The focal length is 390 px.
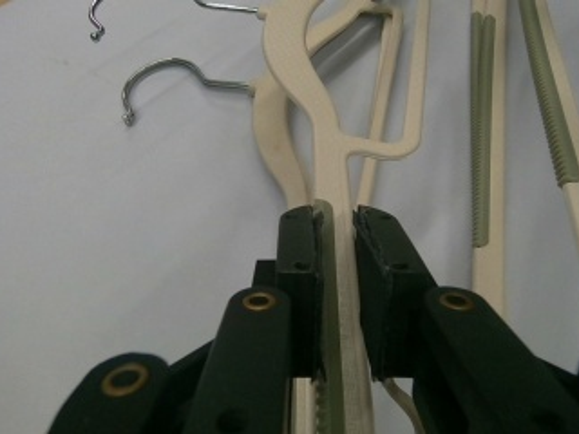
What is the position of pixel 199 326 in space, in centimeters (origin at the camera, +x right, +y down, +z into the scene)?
(-3.7, 4.6, 16.5)

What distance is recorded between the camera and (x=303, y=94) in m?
0.136

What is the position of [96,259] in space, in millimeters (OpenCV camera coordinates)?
(-90, 20, 185)

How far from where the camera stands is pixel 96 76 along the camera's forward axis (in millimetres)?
247

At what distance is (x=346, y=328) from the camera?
0.088 metres

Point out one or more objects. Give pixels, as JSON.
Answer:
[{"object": "cream hanger", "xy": [319, 116]}]

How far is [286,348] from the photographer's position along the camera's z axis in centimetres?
6.1

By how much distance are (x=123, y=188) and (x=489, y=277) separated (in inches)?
6.97

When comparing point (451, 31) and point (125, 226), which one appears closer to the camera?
point (125, 226)

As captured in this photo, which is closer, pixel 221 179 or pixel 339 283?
pixel 339 283

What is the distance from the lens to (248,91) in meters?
0.223

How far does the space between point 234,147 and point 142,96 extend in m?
0.073

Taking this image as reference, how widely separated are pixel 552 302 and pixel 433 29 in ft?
0.555

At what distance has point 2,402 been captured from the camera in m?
0.159

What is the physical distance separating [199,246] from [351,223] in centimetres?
10.2

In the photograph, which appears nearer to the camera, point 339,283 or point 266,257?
point 339,283

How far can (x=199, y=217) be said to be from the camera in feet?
0.624

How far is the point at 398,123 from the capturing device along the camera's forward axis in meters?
0.204
